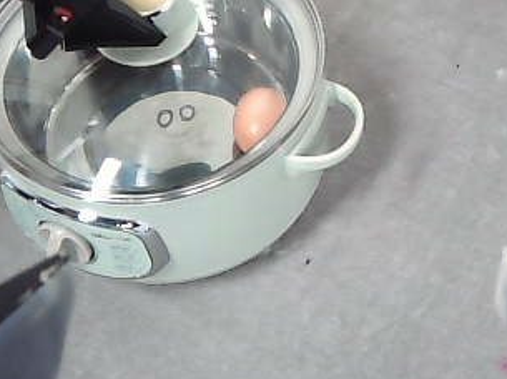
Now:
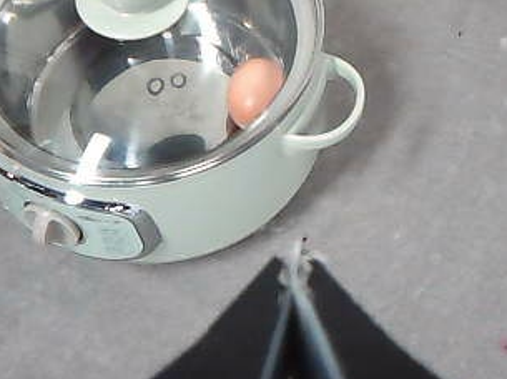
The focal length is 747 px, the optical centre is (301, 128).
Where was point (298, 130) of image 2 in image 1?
[300, 152]
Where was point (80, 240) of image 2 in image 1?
[92, 258]
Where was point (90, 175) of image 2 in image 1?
[103, 193]
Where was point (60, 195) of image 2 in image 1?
[74, 213]
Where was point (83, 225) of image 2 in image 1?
[95, 242]
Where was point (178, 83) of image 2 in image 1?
[187, 116]
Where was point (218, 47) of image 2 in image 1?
[225, 78]
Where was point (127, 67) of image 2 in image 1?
[139, 98]
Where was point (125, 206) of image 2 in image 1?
[135, 224]
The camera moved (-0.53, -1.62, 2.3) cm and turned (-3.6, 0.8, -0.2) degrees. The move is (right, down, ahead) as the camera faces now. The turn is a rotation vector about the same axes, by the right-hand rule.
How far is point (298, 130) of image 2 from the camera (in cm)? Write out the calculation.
Match in image 1: (300, 152)
Lens distortion: small
With the camera's turn undone = (300, 152) rotated by (3.6, -0.8, 0.2) degrees = (290, 105)
Parallax in y = 105 - 130 = -25 px
Pixels from centre = 105 - 128 = -23 px
Depth = (focal length · move down - pixels from centre · move ahead) / parallax = (747 · (-1.62) - (-23) · 2.3) / (-25) = (-1210.14 - (-52.9)) / (-25) = -1157.24 / (-25) = 46.3 cm
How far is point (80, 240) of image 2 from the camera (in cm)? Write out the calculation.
Match in image 1: (92, 258)
Lens distortion: small
With the camera's turn undone = (92, 258) rotated by (3.6, -0.8, 0.2) degrees = (82, 210)
Parallax in y = 210 - 240 = -30 px
Pixels from centre = 210 - 128 = 82 px
Depth = (focal length · move down - pixels from centre · move ahead) / parallax = (747 · (-1.62) - 82 · 2.3) / (-30) = (-1210.14 - 188.6) / (-30) = -1398.74 / (-30) = 46.6 cm
